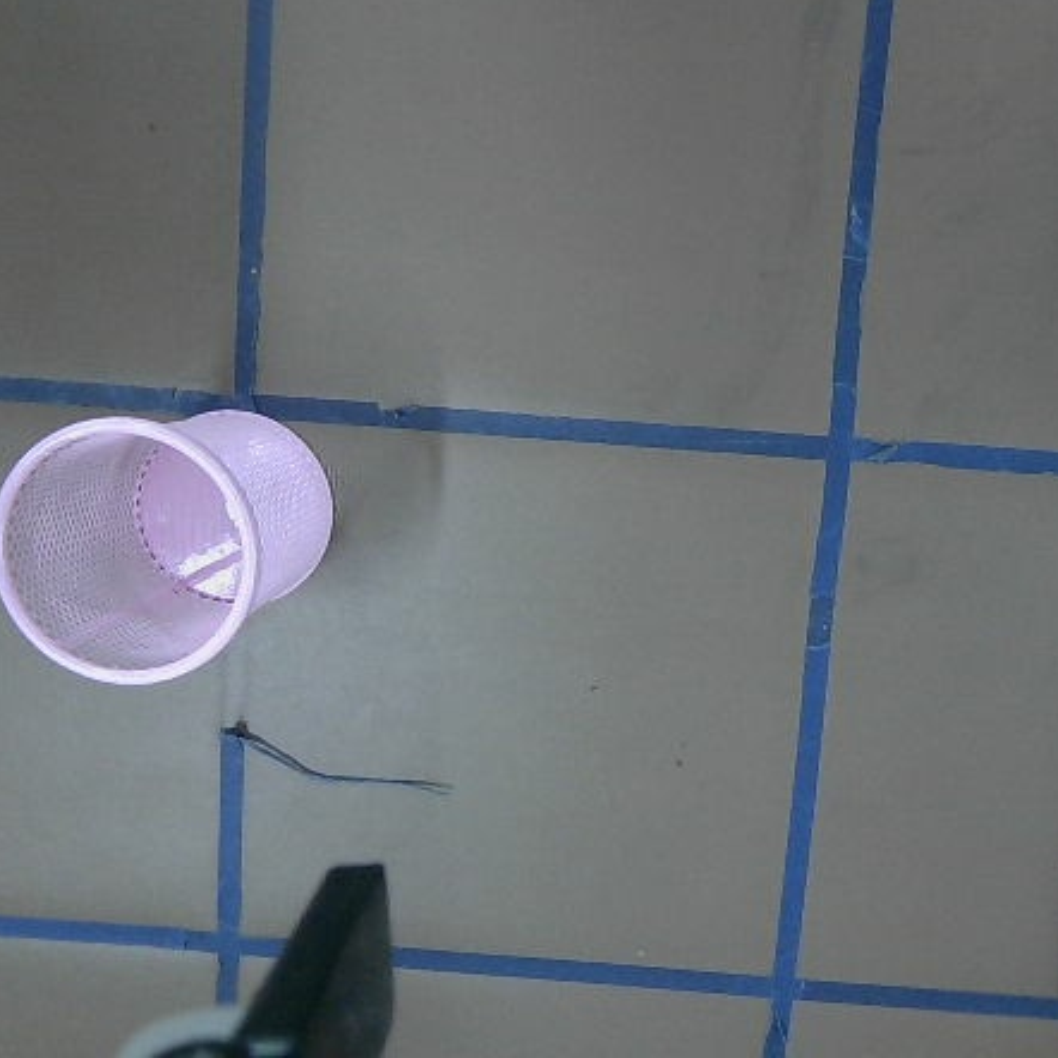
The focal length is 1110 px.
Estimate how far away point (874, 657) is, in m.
0.467
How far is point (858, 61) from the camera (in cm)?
43.5
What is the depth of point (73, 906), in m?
0.488
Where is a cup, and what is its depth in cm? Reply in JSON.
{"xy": [154, 544], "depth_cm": 45.7}
